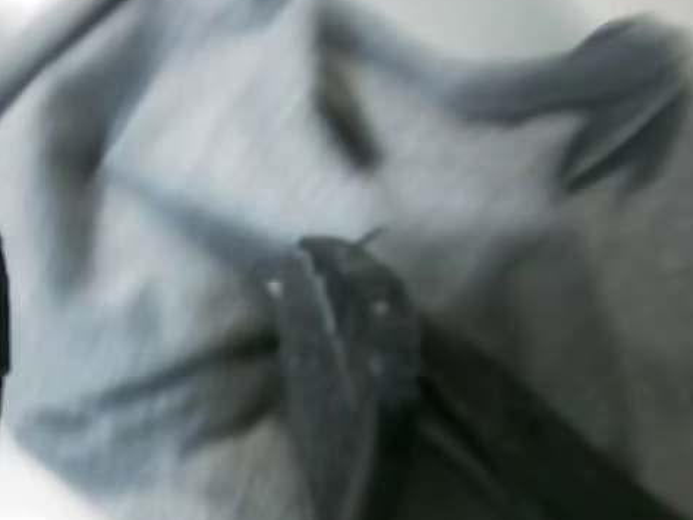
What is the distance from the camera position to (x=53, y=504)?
0.20m

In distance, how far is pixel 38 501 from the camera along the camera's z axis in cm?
20.2

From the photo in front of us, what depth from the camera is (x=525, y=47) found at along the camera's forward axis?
0.34m

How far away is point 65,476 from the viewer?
20.4 centimetres

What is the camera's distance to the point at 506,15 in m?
0.35
